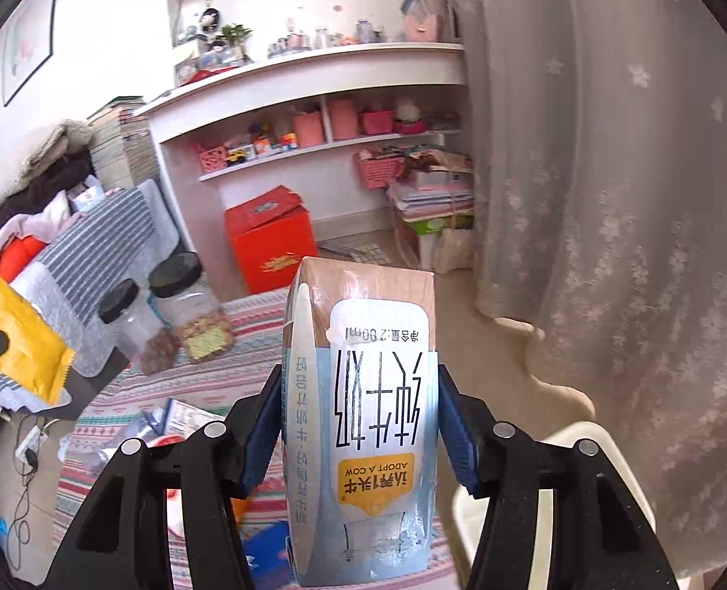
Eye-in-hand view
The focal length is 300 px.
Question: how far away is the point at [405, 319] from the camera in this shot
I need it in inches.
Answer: 3.9

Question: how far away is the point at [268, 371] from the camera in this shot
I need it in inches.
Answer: 16.8

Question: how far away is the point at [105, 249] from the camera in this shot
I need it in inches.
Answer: 24.0

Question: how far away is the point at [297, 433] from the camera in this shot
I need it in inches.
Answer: 3.1

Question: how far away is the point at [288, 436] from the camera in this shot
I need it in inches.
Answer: 3.2

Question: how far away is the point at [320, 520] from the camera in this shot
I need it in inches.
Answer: 2.8

